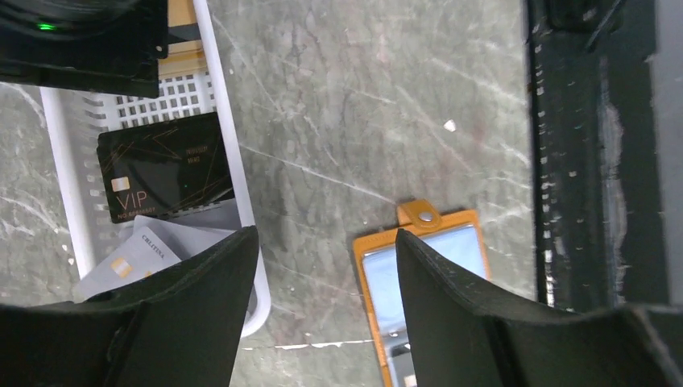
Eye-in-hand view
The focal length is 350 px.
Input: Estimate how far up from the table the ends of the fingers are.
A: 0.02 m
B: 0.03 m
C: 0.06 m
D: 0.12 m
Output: D
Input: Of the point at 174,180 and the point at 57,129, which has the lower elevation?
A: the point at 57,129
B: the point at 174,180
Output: B
